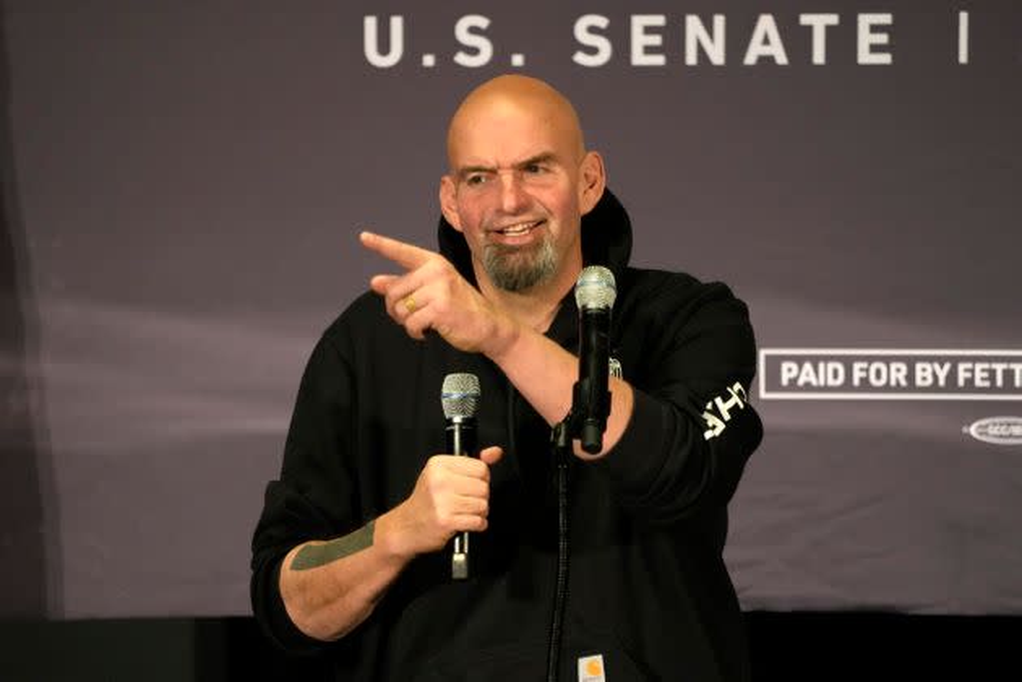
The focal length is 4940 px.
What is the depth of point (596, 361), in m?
5.84
